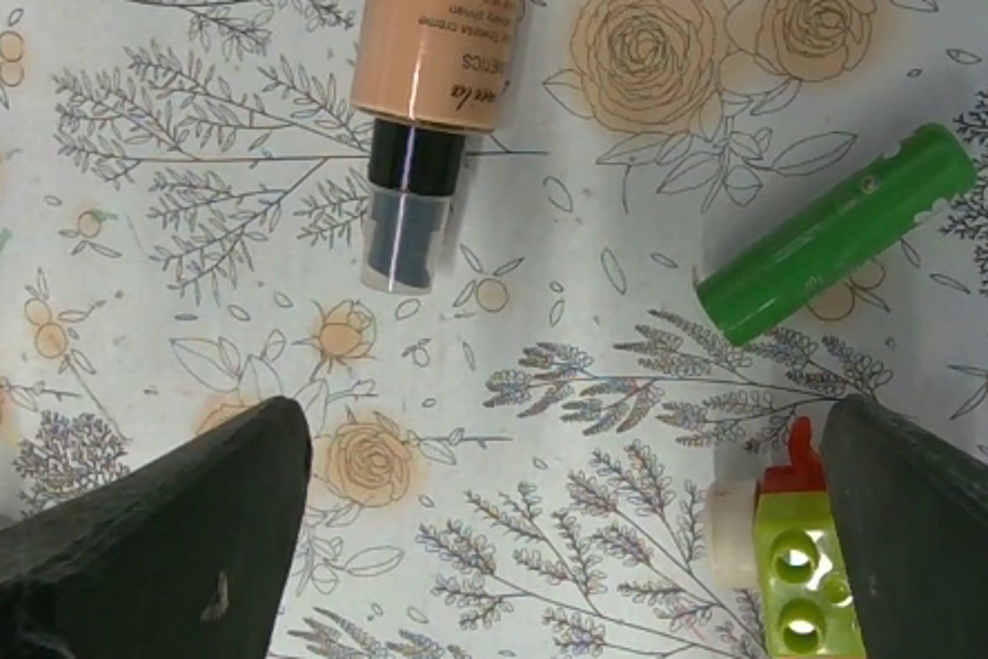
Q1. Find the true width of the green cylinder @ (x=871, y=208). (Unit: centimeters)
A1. My estimate is 1.8 centimeters.

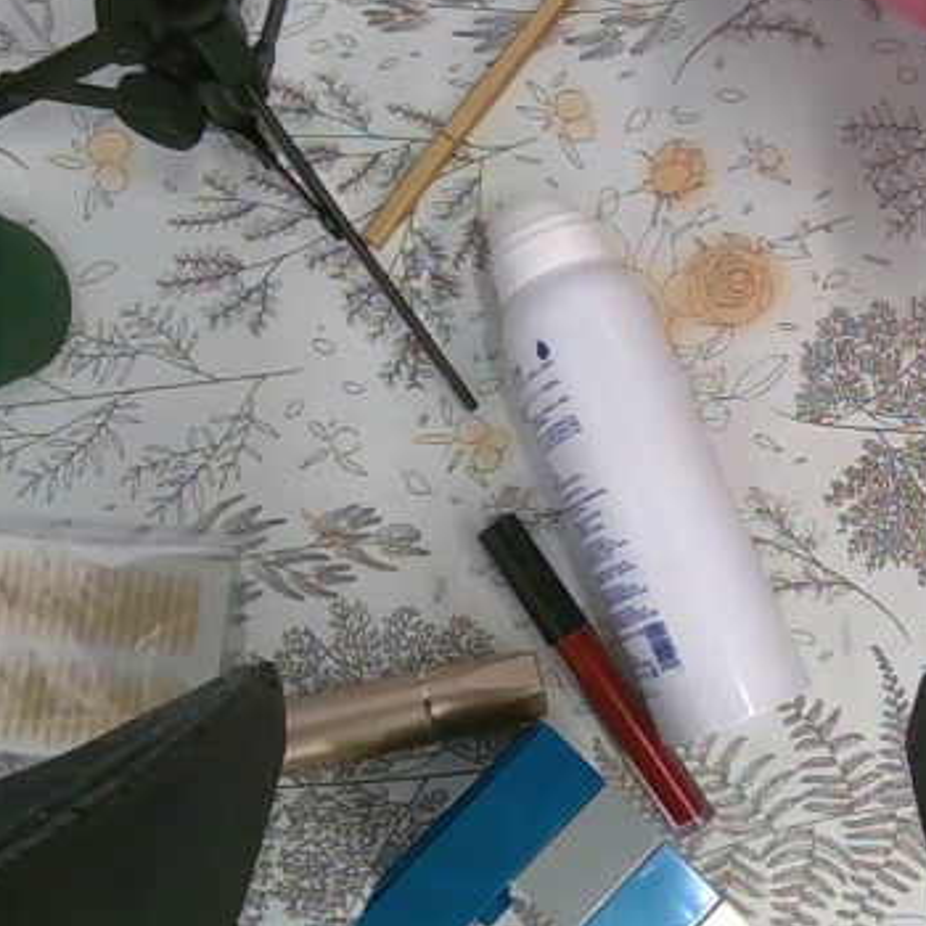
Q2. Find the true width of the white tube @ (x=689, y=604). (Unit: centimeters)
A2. My estimate is 4.3 centimeters.

